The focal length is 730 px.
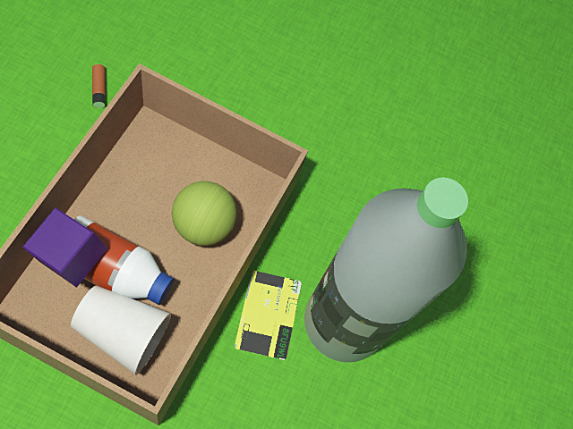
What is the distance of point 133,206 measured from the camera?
77.7 cm

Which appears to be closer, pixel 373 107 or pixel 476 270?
pixel 476 270

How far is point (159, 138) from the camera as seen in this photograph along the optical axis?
2.666 ft

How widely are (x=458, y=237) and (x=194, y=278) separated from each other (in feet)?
1.064

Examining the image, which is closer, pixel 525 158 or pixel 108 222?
pixel 108 222

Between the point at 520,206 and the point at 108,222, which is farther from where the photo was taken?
the point at 520,206

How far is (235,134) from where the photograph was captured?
783 mm

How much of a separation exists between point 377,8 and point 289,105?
191mm

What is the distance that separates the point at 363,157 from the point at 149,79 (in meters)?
0.257

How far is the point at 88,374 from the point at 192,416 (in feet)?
0.400

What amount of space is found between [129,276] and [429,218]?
0.327m

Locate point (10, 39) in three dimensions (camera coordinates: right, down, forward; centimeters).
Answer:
(-31.8, -20.2, 84.0)

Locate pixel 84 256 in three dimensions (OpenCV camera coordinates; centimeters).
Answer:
(-18.2, 3.8, 65.9)

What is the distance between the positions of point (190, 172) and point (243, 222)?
0.082 metres

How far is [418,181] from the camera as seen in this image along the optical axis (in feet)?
2.758

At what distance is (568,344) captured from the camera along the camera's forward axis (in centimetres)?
78.7

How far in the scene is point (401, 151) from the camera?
2.801ft

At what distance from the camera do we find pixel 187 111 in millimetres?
790

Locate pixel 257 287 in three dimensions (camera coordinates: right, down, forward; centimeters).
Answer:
(-3.0, 7.6, 76.3)

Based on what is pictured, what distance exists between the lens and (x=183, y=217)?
721 millimetres

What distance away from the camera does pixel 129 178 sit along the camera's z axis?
31.05 inches
